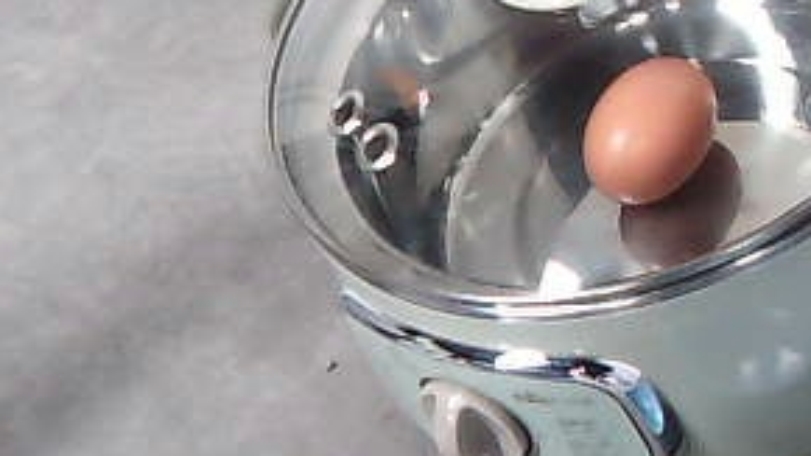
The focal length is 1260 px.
Q1. Edge to edge, how wide is the brown egg at pixel (647,138)?
A1. 4.4 centimeters.

